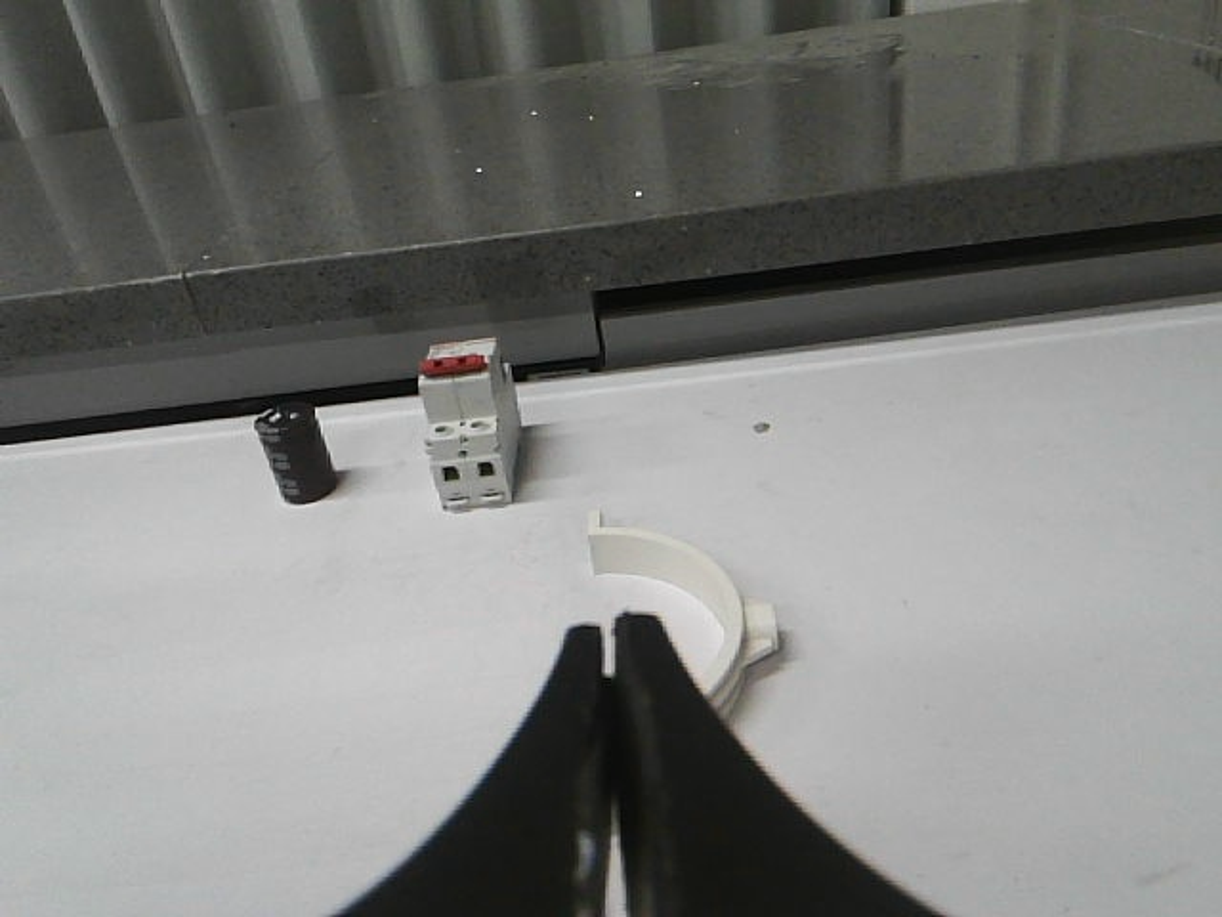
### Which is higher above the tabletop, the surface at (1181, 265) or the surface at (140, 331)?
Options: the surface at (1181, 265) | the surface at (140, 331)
the surface at (140, 331)

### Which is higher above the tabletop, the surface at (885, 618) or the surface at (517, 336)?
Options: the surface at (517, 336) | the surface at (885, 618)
the surface at (517, 336)

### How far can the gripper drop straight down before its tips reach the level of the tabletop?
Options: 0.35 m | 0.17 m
0.17 m

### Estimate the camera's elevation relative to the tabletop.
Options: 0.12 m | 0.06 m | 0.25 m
0.25 m

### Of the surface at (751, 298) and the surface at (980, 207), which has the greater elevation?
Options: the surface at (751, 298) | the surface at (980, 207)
the surface at (980, 207)

